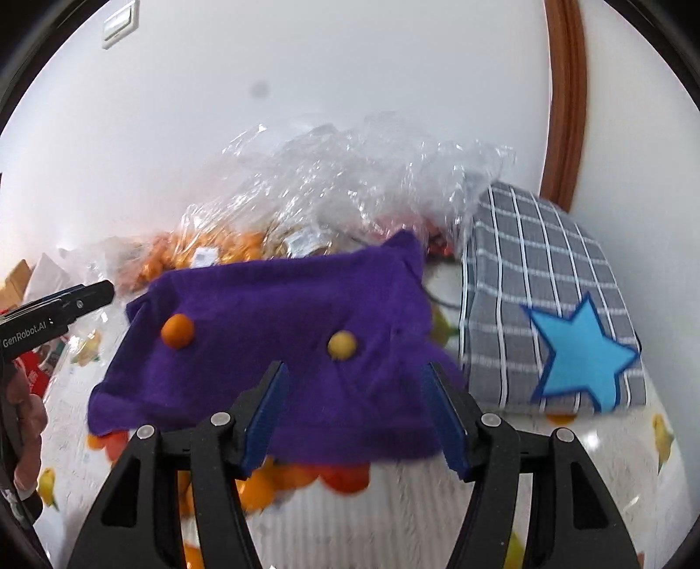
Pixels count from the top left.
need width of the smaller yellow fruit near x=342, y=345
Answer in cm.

2.7 centimetres.

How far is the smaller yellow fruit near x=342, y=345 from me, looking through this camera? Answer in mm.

237 millimetres.

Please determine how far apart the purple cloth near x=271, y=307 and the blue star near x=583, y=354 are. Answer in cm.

35.0 centimetres.

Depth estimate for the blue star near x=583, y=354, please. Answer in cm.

19.6 centimetres.

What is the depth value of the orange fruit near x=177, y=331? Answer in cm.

25.0 centimetres.

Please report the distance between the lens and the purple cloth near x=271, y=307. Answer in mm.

303 millimetres.

